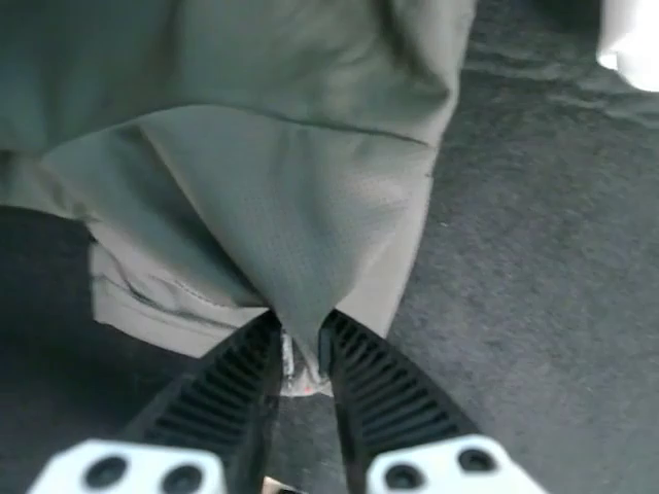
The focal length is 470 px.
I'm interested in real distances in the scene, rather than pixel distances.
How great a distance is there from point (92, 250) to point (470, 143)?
15.9 centimetres

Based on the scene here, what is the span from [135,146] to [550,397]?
0.21 metres

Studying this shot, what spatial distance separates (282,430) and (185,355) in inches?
2.33

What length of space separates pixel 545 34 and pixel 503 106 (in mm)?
29

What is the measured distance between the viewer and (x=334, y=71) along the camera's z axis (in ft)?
0.55

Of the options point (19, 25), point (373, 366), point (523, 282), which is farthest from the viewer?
point (523, 282)

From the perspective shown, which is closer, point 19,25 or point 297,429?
point 19,25

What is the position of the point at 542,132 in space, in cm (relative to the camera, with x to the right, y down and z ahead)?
(8.6, -4.3, 18.6)

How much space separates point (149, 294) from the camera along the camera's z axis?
7.36 inches

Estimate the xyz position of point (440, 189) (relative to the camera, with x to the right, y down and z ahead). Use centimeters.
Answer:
(4.7, -2.1, 19.1)

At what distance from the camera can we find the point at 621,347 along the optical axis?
0.21 m

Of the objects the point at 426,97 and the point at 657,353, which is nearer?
the point at 426,97

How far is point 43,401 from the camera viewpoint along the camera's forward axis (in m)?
0.22

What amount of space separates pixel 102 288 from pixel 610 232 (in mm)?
213

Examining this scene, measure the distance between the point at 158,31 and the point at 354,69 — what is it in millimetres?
69

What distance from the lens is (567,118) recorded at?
18.5cm

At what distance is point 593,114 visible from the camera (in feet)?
0.60

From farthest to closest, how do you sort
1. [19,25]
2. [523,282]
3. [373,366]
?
[523,282] → [19,25] → [373,366]

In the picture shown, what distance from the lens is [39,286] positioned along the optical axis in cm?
20.1

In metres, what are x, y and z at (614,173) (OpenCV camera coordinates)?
(0.117, -0.027, 0.190)

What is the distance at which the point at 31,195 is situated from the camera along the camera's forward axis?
18.5cm

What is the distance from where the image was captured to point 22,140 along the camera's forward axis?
0.17 meters

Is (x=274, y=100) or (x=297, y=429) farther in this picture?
(x=297, y=429)
